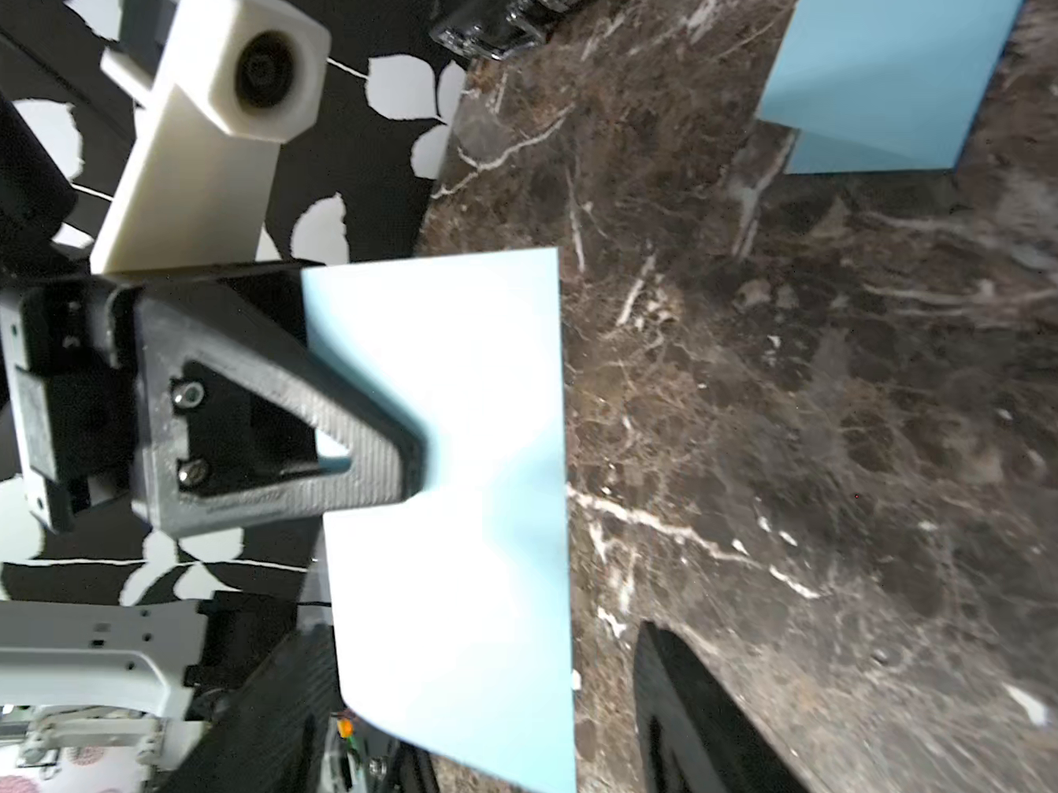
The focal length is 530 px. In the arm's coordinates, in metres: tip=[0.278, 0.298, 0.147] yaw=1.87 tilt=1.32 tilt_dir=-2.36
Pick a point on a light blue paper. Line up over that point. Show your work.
Light blue paper: at (447, 568)
Where the gripper would land: (899, 677)
Error right in the image ≈ -0.017 m
Error up in the image ≈ 0.017 m
Image right, in the arm's axes = (cos(yaw), sin(yaw)) = (cos(1.87), sin(1.87)) = (-0.295, 0.956)
Image up, in the arm's axes = (-sin(yaw), cos(yaw)) = (-0.956, -0.295)
Move = error right × image right + error up × image up = -0.017 × (-0.295, 0.956) + 0.017 × (-0.956, -0.295) = (-0.011, -0.021) m
Goal = tip + move = (0.278, 0.298) + (-0.011, -0.021) = (0.267, 0.277) m
Distance to move = √((-0.011)² + (-0.021)²) = 0.024 m
Lined up before moving (within 0.02 m)? 0.024 ≥ 0.02, so no
